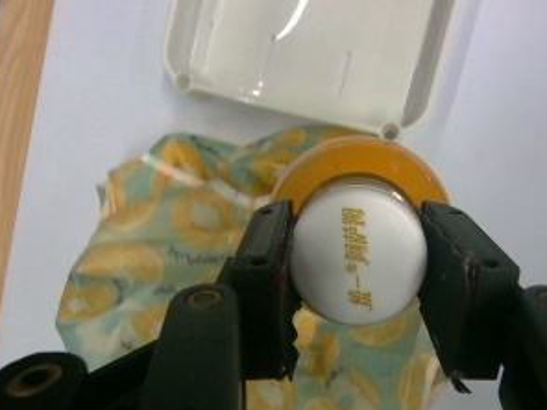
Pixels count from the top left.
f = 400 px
For my lab report, what is the width of the white cap at pixel (359, 241)?
a. 15 mm b. 30 mm
b.
Find the distance between the white cap at pixel (359, 241) and the camera.
a. 45 mm b. 91 mm
b.
